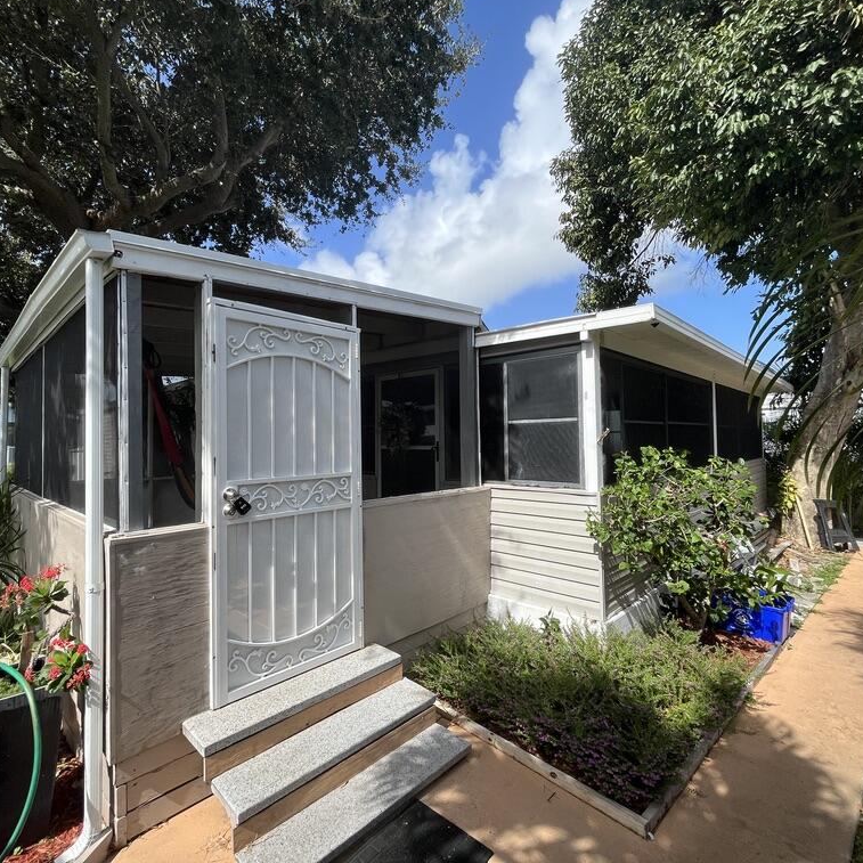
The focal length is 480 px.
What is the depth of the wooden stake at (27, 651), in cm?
296.1
